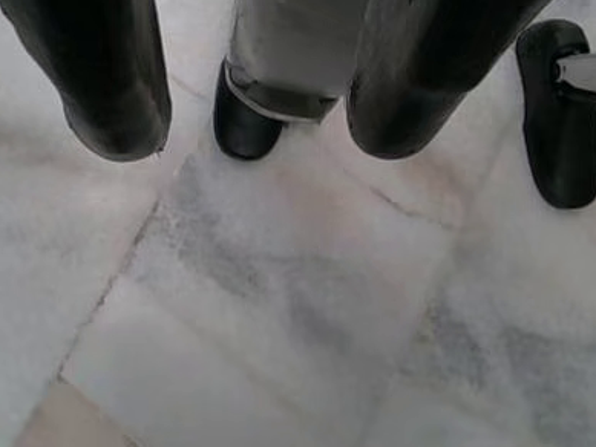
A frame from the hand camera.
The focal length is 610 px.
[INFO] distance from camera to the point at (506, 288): 61.6 cm
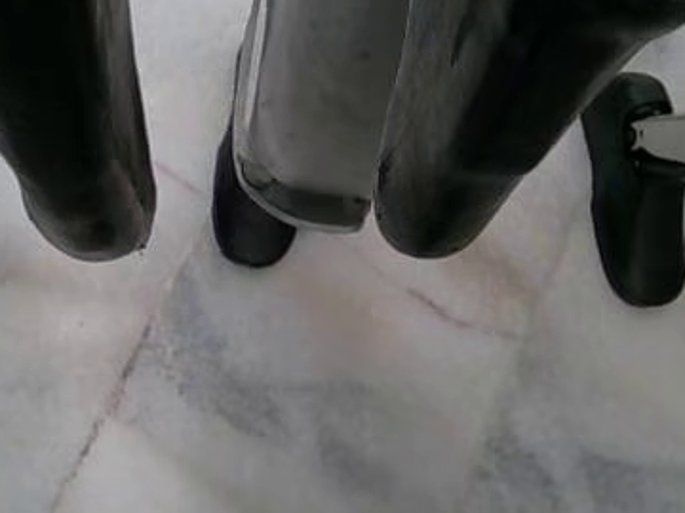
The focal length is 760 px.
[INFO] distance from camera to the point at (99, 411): 54.1 cm
